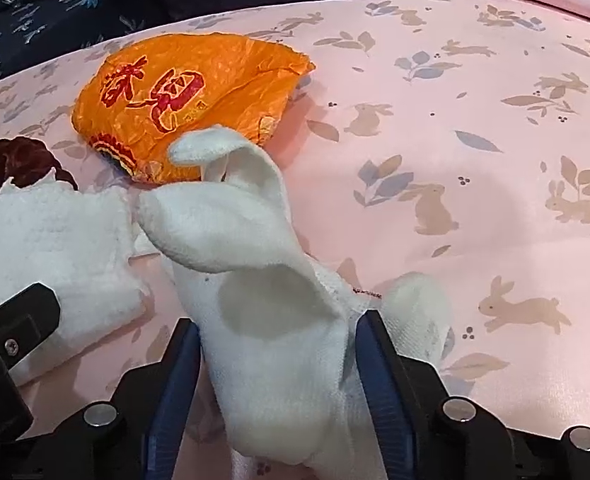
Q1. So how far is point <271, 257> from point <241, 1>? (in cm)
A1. 52.8 cm

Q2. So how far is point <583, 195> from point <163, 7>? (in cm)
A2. 69.2 cm

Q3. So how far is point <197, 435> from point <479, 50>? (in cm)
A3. 22.3 cm

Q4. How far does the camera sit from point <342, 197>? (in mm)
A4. 161 mm

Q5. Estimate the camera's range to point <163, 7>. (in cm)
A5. 62.7 cm

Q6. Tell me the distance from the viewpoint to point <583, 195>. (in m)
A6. 0.138 m

